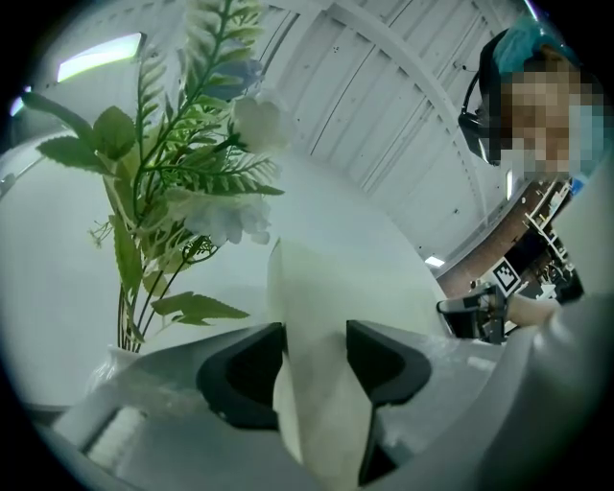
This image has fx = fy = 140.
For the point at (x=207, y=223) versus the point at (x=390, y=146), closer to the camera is the point at (x=207, y=223).
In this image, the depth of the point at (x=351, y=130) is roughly 1128 mm.
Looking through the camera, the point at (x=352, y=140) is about 1199 mm away.
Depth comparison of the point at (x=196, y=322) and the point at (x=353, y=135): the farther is the point at (x=353, y=135).
